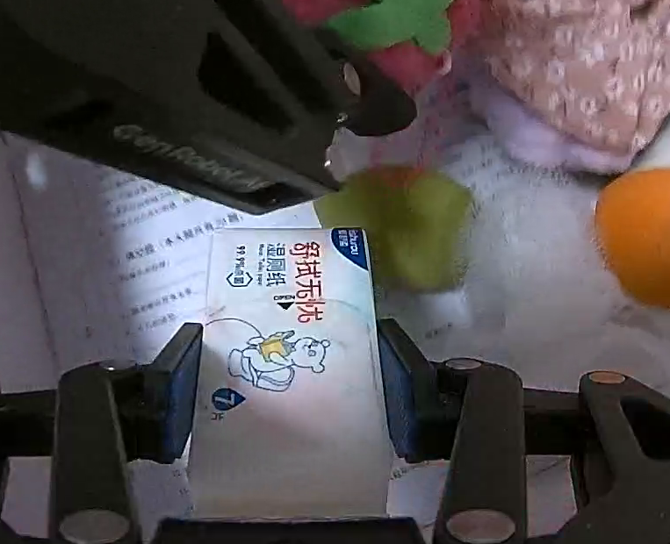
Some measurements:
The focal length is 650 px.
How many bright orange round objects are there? There is one bright orange round object, at the right edge.
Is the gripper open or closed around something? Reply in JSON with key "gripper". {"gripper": "closed around something"}
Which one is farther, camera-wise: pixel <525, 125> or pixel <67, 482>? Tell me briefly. Pixel <525, 125>, by depth.
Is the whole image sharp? No, parts of it look blurry or smeared, especially around the green object and to its right.
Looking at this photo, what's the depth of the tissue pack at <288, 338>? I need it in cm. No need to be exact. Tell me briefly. 14 centimetres from the camera.
